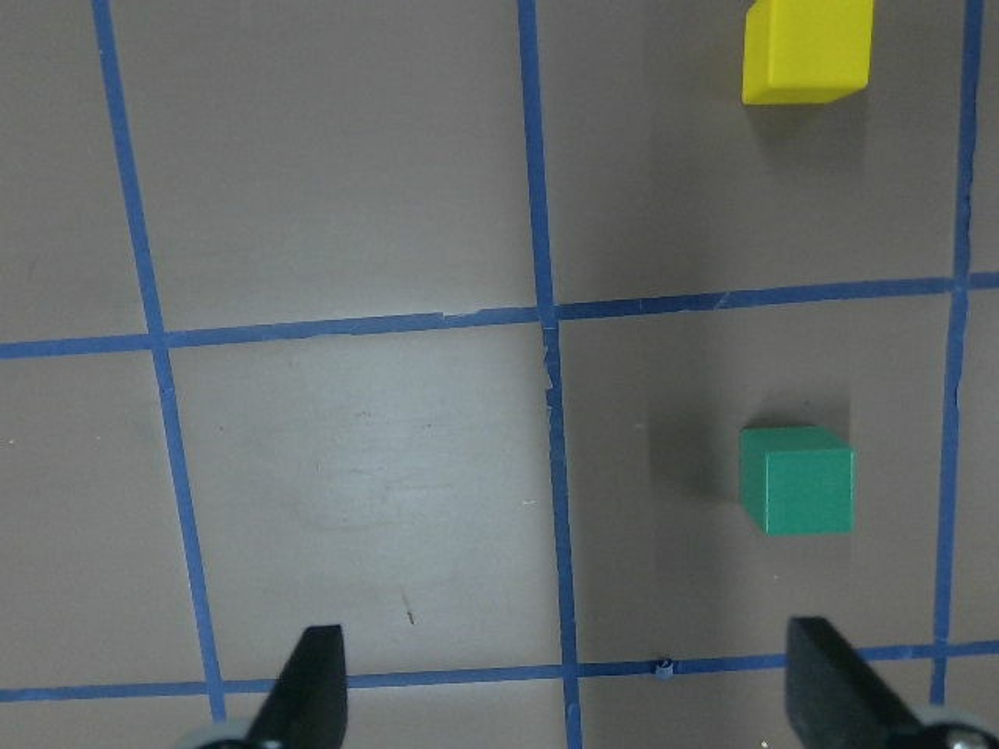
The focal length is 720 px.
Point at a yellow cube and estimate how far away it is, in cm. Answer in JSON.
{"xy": [806, 46], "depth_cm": 35.5}
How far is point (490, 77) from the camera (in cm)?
40.8
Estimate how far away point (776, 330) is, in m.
0.432
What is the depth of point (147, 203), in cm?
42.8
